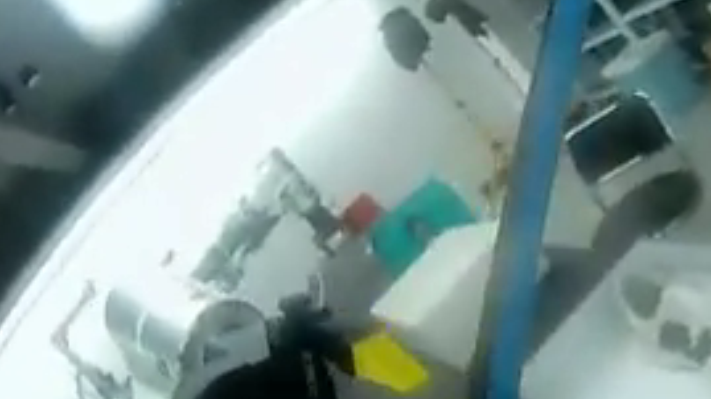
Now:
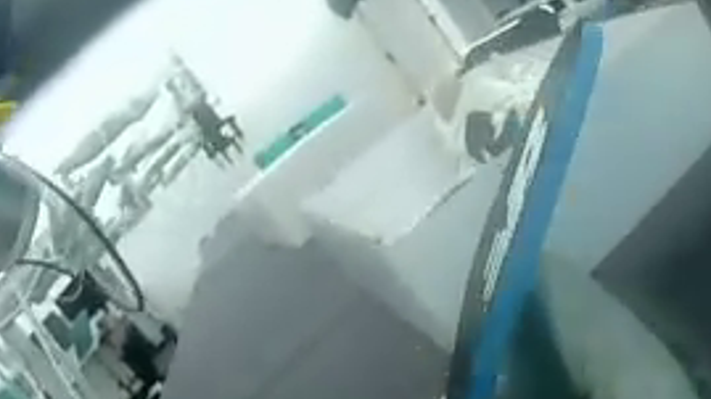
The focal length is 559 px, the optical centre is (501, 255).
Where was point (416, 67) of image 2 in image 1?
[486, 112]
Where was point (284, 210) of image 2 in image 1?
[446, 340]
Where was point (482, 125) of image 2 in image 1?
[678, 335]
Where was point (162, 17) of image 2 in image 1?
[229, 84]
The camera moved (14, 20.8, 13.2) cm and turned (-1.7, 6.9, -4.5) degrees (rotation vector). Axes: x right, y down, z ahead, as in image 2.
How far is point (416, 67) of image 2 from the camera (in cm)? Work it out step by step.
Same point in image 1: (486, 112)
Lens distortion: too large to triangulate
Depth ≈ 451.9 cm
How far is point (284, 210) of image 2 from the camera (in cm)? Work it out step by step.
Same point in image 1: (446, 340)
Lens distortion: too large to triangulate
Depth ≈ 96.1 cm
